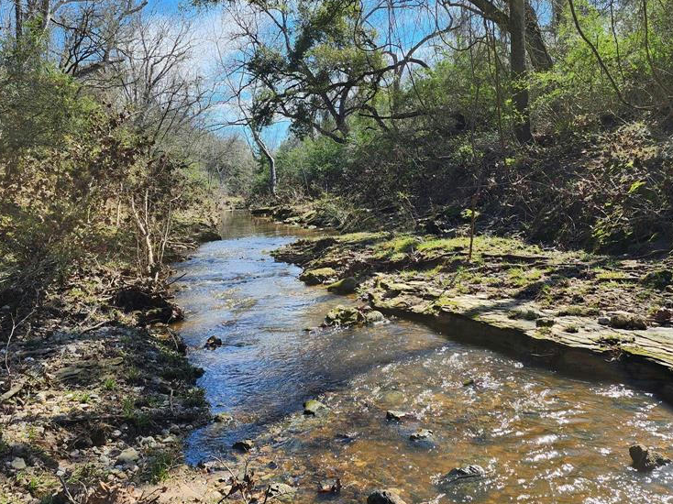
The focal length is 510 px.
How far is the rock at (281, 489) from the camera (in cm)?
312.9
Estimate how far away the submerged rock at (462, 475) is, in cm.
316.8
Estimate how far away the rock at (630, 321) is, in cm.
474.2
